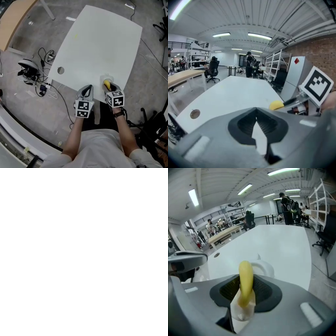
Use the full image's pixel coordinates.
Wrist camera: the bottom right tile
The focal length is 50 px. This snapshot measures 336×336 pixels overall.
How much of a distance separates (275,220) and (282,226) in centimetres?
369.3

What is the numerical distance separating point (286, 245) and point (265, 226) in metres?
0.408

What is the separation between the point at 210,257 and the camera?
1.096 ft

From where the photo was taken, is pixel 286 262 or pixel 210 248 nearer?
pixel 286 262

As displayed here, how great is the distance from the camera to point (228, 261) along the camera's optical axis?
25.1cm

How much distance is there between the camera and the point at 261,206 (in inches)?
141.22

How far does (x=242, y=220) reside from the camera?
3.403 m

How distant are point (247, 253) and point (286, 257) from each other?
0.599ft

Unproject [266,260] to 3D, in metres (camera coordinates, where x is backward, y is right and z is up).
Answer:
(-0.197, 0.061, -0.033)

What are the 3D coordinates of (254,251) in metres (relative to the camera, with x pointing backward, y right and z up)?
(-0.255, 0.015, 0.001)

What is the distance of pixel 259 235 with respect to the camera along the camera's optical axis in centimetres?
39.0

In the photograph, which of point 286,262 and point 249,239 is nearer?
point 286,262

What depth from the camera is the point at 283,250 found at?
20.5 cm

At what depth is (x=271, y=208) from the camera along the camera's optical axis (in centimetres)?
348.9

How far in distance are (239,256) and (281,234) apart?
1.054 feet

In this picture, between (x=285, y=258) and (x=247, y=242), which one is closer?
(x=285, y=258)

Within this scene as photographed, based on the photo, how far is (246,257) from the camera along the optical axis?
241mm
